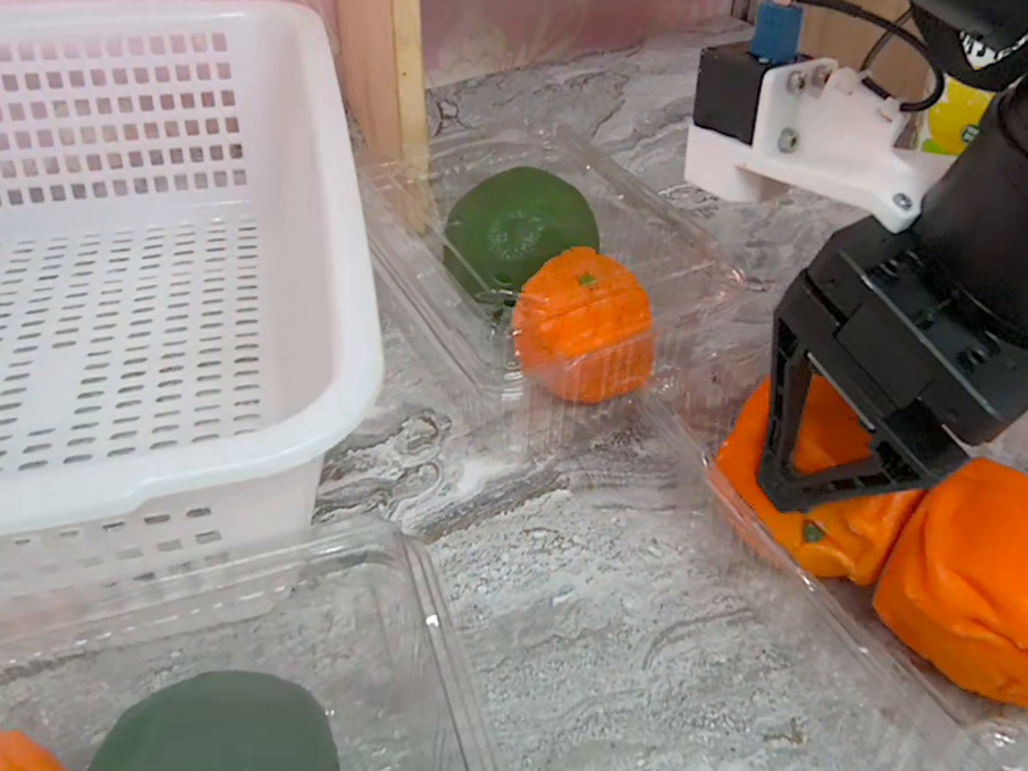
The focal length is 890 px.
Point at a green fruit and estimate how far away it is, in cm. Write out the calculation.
Location: (517, 218)
Opposite edges: (450, 272), (579, 190)
Span in the image = √((579 − 450)² + (272 − 190)²) = 153 px
Actual span ≈ 7.2 cm
Distance from the camera = focal length × actual span / span in the image = 890 × 7.2 / 153 = 41.9 cm
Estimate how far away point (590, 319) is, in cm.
38.0
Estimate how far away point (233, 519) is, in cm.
25.4
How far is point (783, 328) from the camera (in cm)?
27.2
